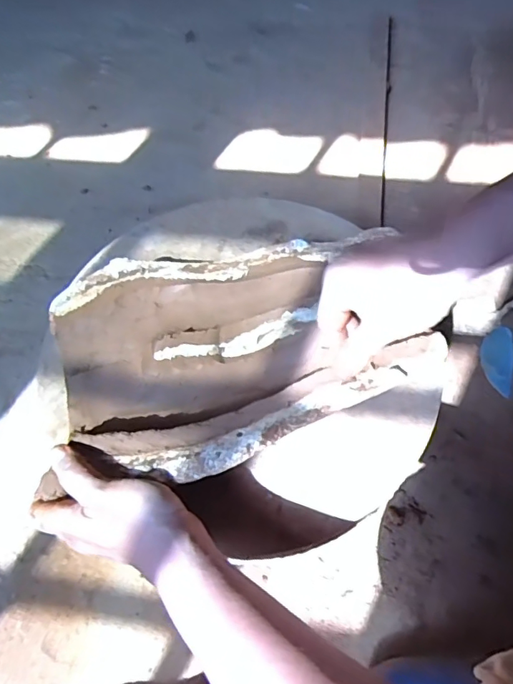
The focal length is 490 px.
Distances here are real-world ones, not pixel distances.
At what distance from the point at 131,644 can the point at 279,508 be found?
355 millimetres

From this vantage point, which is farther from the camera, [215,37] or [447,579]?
[215,37]

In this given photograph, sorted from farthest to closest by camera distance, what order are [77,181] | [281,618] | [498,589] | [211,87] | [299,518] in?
[211,87], [77,181], [498,589], [299,518], [281,618]

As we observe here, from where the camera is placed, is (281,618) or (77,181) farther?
(77,181)

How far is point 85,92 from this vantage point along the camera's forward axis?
1.16 metres

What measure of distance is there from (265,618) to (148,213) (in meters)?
0.85

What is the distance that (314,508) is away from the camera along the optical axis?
16.60 inches

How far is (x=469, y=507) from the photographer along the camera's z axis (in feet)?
2.21

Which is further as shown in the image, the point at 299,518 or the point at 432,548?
the point at 432,548

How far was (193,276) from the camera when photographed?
48.8cm

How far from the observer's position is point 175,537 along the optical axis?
336mm

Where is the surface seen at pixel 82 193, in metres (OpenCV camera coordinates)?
(-0.356, -0.304, 1.009)

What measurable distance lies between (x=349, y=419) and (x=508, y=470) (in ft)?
1.27

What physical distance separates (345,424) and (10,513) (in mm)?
529

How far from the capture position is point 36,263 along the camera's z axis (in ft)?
3.05

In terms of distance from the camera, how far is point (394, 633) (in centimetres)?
60.8

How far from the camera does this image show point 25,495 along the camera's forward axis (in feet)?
2.36

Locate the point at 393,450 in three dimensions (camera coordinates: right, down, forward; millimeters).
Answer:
(124, 98, 445)

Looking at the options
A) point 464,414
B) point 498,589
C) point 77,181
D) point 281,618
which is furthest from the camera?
point 77,181

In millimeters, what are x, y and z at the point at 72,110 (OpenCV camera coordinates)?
(-420, -529, 1122)

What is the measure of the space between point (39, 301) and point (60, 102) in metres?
0.53

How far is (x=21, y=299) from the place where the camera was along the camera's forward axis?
35.16 inches

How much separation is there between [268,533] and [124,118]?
106.6 centimetres
